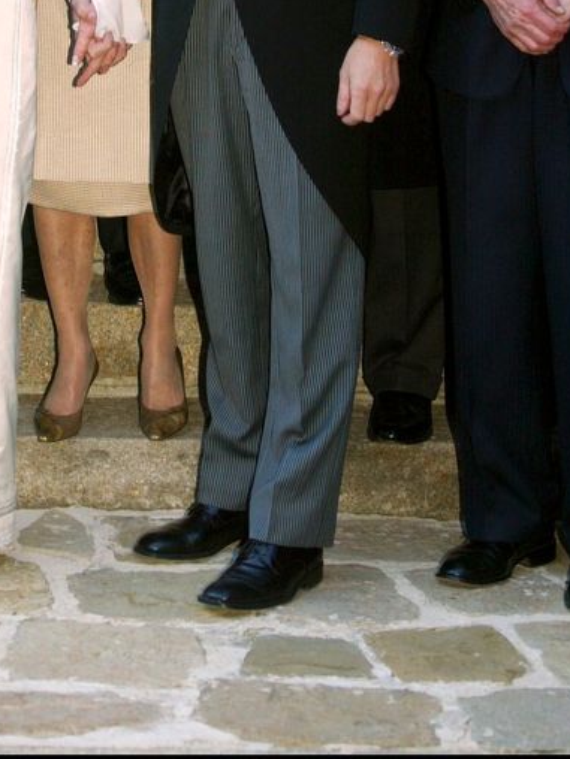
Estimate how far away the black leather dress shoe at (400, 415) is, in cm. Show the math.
Edges: (368, 418), (433, 418)
Actual size across the view ≈ 14.4 cm
Size in the image = 433 - 368 = 65 px
Focal length ≈ 4600 px
Distance = focal length · actual size / size in the image = 4600 · 14.4 / 65 = 1019.1 cm
